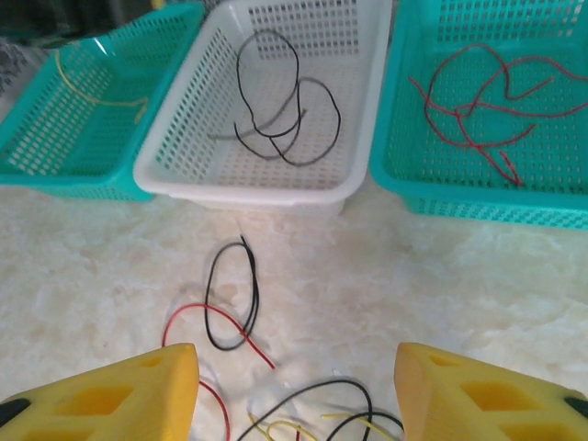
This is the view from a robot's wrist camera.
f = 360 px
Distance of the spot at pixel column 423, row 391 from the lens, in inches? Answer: About 3.0 inches from the camera.
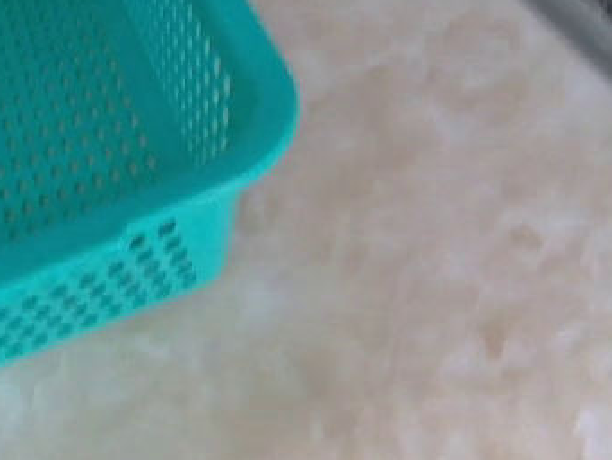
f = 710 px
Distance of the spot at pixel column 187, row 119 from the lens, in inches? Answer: About 12.3 inches from the camera.
